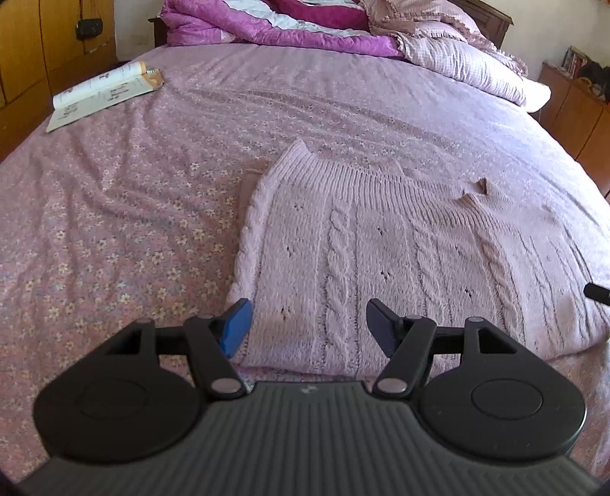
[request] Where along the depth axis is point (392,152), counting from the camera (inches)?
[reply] 14.9 in
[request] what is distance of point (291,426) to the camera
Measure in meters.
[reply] 0.047 m
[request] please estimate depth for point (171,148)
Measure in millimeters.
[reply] 327 mm
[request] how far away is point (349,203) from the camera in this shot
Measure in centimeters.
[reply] 27.1 cm
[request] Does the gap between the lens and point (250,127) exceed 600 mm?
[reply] no
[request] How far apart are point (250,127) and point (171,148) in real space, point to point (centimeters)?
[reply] 11.9 cm
